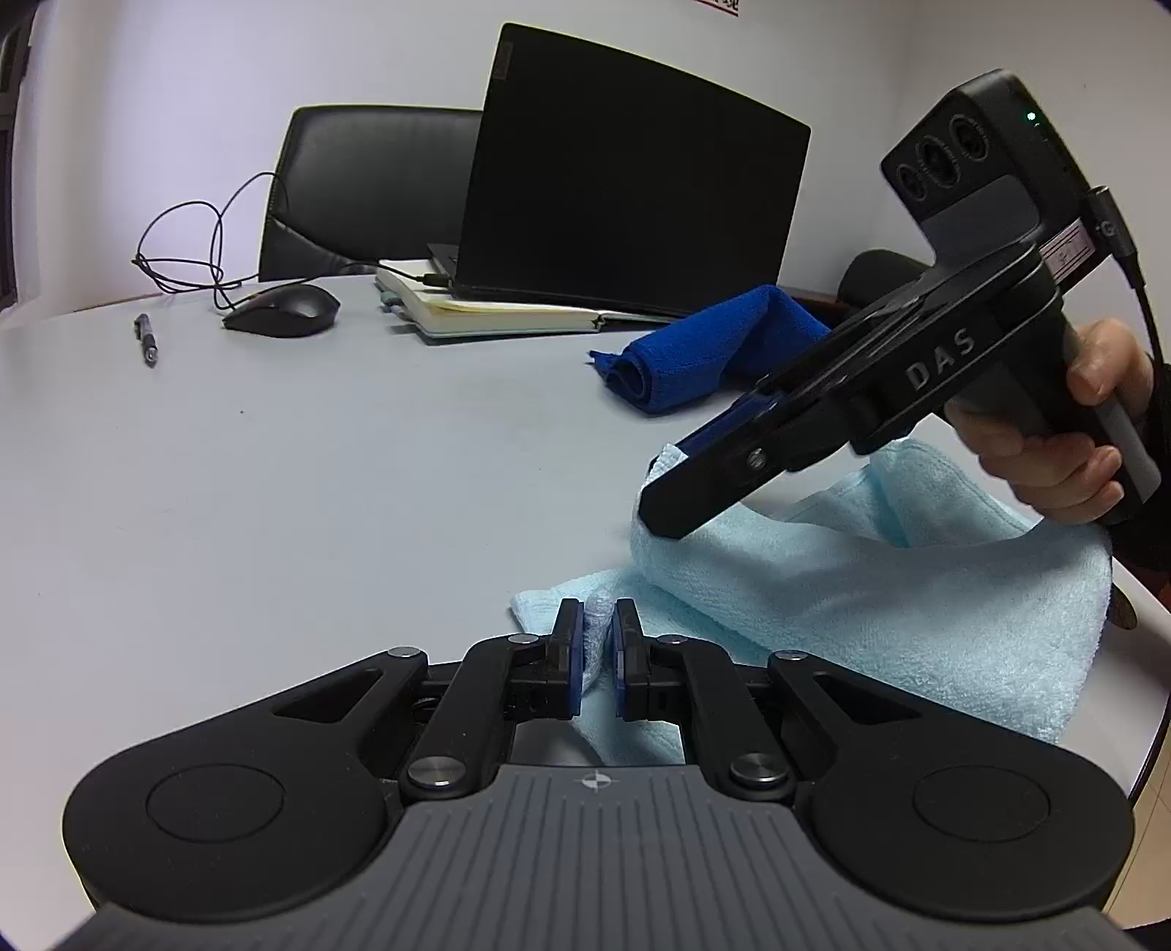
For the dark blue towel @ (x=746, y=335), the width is 4.4 centimeters.
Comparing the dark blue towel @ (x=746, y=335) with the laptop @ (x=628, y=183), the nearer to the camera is the dark blue towel.
